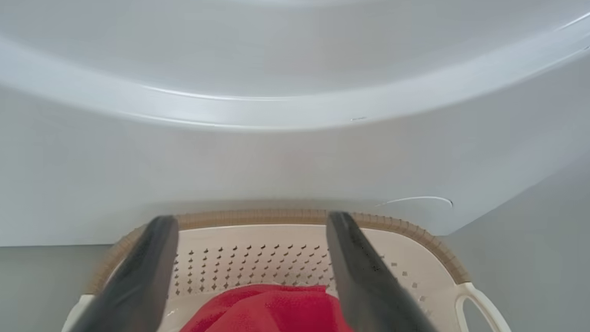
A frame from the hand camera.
closest to lens, the surface at (259, 49) or the surface at (411, 317): the surface at (411, 317)
viewer distance to the surface at (433, 23): 0.20 m
camera depth of the surface at (143, 110): 0.21 m
deeper object, the surface at (400, 128) vs the surface at (184, 25): the surface at (400, 128)
sensor-to-surface at (66, 49) distance: 0.18 m
